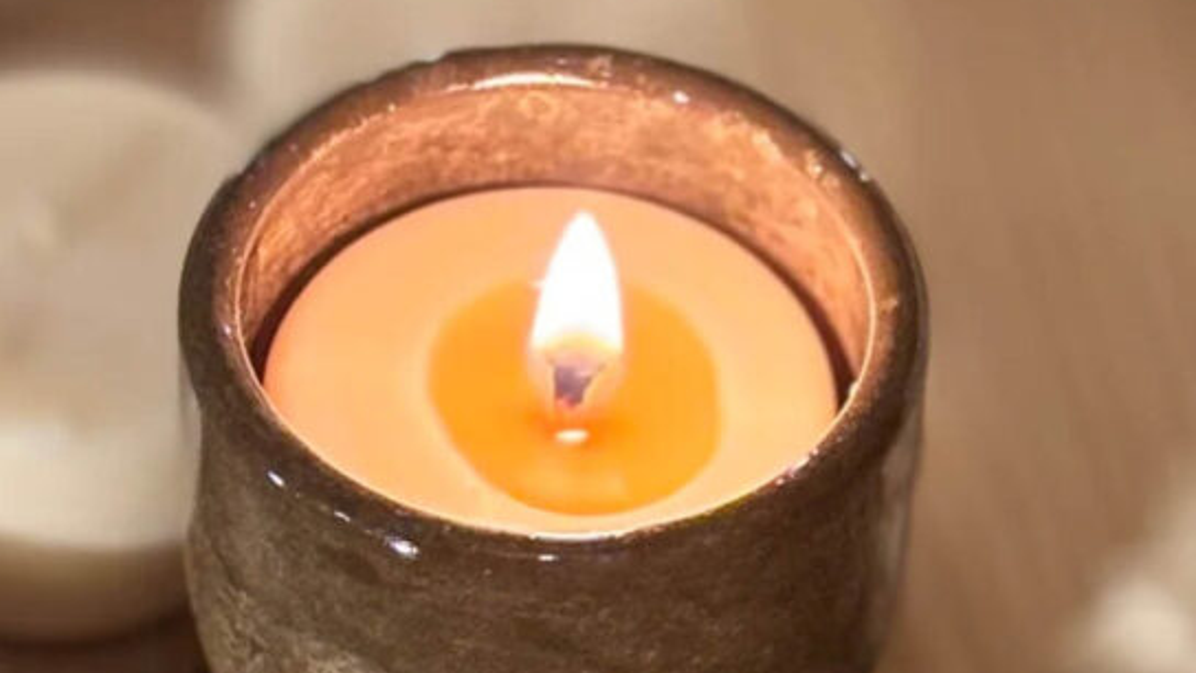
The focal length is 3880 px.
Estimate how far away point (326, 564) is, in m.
0.366
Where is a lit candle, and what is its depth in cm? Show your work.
Location: (550, 363)
Endpoints: (273, 350), (832, 377)
Size in the image = sqrt((832 - 273)**2 + (377 - 350)**2) = 560 px
Real size ~ 5.8 cm
Distance = focal length * real size / size in the image = 3880 * 5.8 / 560 = 40.2 cm
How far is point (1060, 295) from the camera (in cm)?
50.2
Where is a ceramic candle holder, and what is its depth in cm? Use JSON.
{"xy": [544, 671], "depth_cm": 36.7}
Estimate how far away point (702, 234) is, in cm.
42.1
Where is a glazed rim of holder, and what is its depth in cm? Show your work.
Location: (355, 130)
Endpoints: (190, 249), (915, 269)
Size in the image = sqrt((915 - 190)**2 + (269 - 249)**2) = 725 px
Real size ~ 7.5 cm
Distance = focal length * real size / size in the image = 3880 * 7.5 / 725 = 40.1 cm
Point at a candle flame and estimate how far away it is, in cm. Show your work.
Location: (577, 326)
Endpoints: (561, 434), (585, 212)
Size in the image = sqrt((585 - 561)**2 + (434 - 212)**2) = 223 px
Real size ~ 2.3 cm
Distance = focal length * real size / size in the image = 3880 * 2.3 / 223 = 40.0 cm
